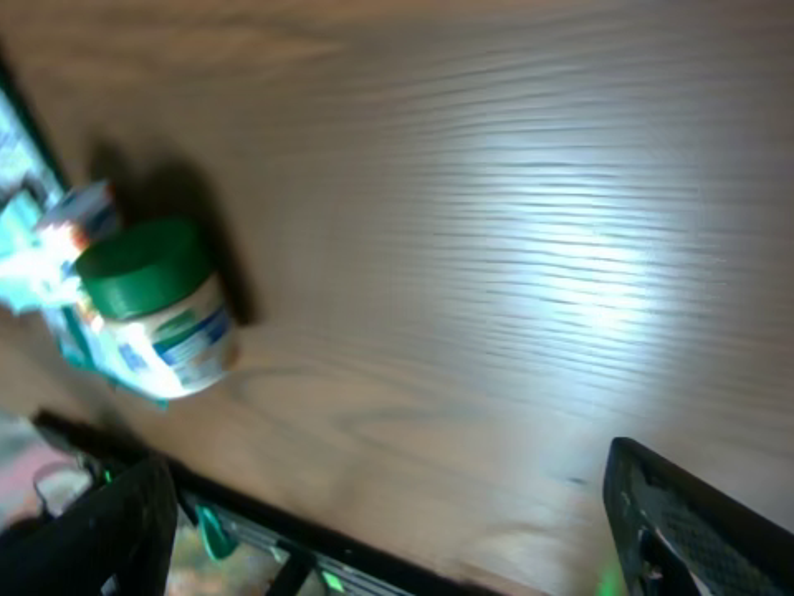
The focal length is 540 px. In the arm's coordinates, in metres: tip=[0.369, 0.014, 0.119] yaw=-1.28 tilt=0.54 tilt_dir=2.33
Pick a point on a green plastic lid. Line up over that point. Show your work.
Green plastic lid: pixel (143, 267)
Where the gripper would land: (556, 190)
Error right in the image: about -0.176 m
Error up in the image: about -0.063 m
Image right, in the arm's axes = (cos(yaw), sin(yaw)) = (cos(-1.28), sin(-1.28)) = (0.287, -0.958)
Image up, in the arm's axes = (-sin(yaw), cos(yaw)) = (0.958, 0.287)
Move = error right * image right + error up * image up = -0.176 * (0.287, -0.958) + (-0.063) * (0.958, 0.287) = (-0.111, 0.151) m
Target = tip + move = (0.369, 0.014) + (-0.111, 0.151) = (0.258, 0.165) m
Distance to move = sqrt((-0.111)^2 + 0.151^2) = 0.187 m
Lined up already (within 0.02 m)? 0.187 >= 0.02, so no
